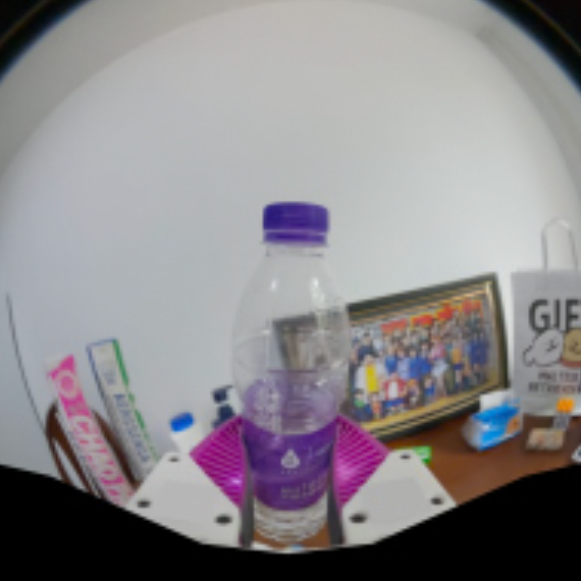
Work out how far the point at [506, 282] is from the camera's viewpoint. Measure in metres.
0.613 m
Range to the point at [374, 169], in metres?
0.628 m
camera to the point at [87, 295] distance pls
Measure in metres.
0.644 m
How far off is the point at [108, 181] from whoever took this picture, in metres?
0.638 m
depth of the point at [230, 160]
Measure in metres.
0.637 m
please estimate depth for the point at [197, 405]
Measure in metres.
0.648 m
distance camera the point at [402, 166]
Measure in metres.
0.625 m
